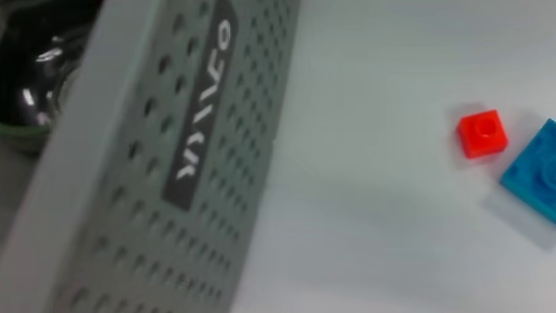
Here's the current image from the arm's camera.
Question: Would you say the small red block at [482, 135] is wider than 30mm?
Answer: no

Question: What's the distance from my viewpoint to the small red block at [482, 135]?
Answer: Roughly 250mm from the viewpoint.

